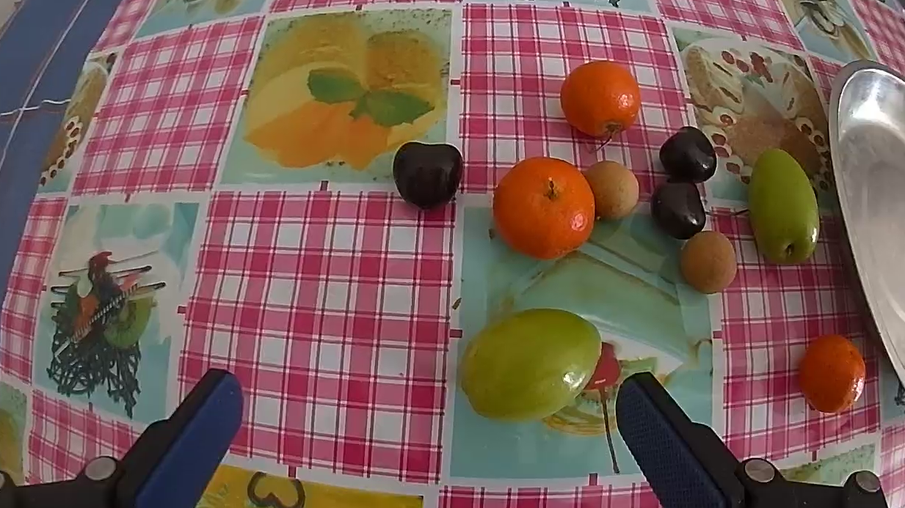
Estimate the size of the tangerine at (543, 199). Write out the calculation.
Physical span ≈ 3.8 cm
Edge pixels: (543, 157), (543, 259)
Apparent span = 259 - 157 = 102 px
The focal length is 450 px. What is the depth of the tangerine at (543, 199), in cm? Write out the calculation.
Depth = focal length · physical span / apparent span = 450 · 3.8 / 102 = 16.8 cm
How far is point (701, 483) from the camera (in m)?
0.062
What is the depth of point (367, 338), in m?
0.179
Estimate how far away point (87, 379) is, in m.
0.181
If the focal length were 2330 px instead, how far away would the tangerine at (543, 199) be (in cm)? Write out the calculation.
Depth = focal length · physical span / apparent span = 2330 · 3.8 / 102 = 86.8 cm
